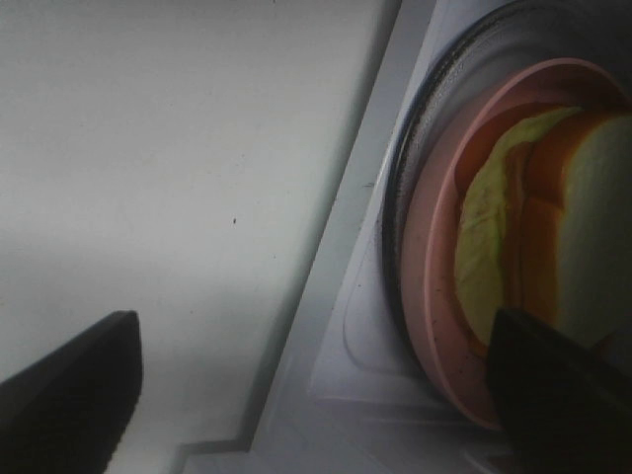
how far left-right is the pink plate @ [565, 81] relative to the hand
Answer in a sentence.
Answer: To be in line with the pink plate, the fingertips should slide 5.8 inches to the right.
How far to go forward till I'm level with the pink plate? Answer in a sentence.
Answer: The approach-axis offset between the TCP and the pink plate is 7.5 inches.
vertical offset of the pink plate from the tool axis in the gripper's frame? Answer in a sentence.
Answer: In the end effector frame, the vertical misalignment between the approach axis and the pink plate is 1.7 inches up.
